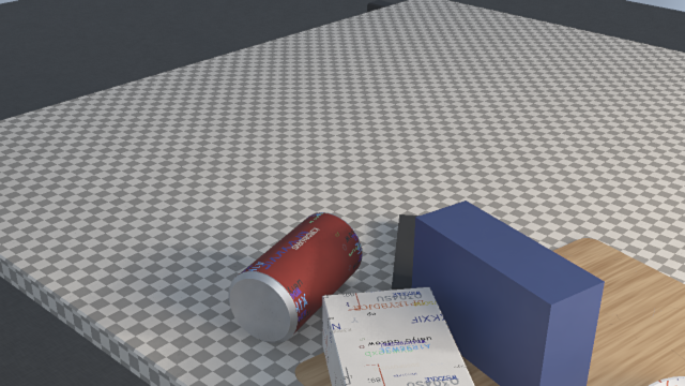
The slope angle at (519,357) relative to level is 90 deg.
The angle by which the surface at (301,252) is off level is 18 deg.
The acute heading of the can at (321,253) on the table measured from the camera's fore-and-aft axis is 28 deg.
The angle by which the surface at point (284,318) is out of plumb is 0 deg.
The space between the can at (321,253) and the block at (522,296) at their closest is 0.06 meters.
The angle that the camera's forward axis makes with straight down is 63 deg.
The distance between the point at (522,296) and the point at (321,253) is 0.18 meters.
